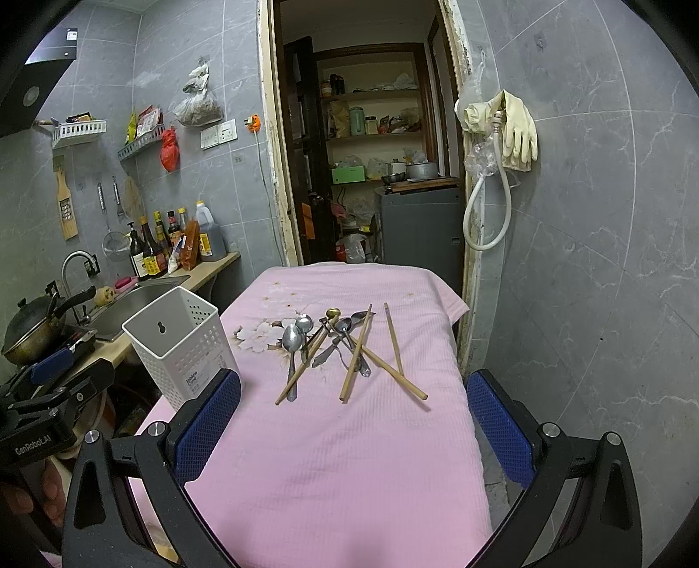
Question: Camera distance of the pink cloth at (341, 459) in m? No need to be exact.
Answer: 0.26

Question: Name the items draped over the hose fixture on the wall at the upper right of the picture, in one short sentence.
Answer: They are pale rubber gloves.

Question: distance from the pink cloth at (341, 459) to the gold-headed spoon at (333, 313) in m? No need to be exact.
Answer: 0.32

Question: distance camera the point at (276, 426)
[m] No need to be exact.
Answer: 0.31

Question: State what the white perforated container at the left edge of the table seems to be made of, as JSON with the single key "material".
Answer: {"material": "plastic"}

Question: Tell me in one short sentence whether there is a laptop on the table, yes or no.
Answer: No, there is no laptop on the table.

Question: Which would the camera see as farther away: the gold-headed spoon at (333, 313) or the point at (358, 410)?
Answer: gold-headed spoon at (333, 313)

